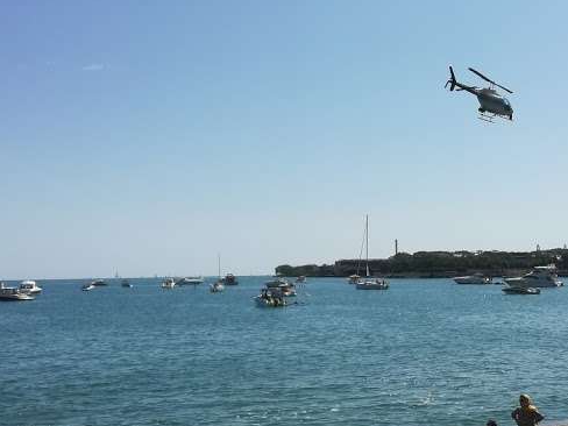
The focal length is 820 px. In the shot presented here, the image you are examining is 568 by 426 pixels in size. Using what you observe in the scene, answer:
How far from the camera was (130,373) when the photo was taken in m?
56.1

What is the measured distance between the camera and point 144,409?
134ft

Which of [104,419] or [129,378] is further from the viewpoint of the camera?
[129,378]

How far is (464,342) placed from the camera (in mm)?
70728

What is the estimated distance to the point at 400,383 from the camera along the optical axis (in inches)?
1790

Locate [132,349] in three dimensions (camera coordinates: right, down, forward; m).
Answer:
(-12.68, 11.42, 73.38)

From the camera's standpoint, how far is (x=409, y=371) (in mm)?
50787

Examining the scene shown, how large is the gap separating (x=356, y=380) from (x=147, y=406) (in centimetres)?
1238

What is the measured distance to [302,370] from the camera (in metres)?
53.7

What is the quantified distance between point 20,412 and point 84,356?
27.4 meters

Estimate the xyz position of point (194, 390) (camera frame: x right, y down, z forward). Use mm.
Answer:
(-4651, 9447, 46384)

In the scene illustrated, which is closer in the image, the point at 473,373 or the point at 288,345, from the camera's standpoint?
the point at 473,373

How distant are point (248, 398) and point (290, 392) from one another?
8.14 feet

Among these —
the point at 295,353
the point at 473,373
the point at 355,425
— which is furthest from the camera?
the point at 295,353

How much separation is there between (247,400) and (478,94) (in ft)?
65.8

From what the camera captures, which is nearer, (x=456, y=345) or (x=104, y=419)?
(x=104, y=419)

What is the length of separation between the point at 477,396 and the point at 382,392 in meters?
4.85

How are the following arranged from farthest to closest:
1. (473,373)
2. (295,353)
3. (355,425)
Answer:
(295,353) → (473,373) → (355,425)

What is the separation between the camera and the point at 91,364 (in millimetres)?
62008

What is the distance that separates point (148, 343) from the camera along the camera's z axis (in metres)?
78.9

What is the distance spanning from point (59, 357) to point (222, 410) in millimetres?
32302

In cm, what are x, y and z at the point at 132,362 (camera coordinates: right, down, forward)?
(-1081, 1067, 6270)

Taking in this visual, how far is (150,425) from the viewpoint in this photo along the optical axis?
36.4 meters
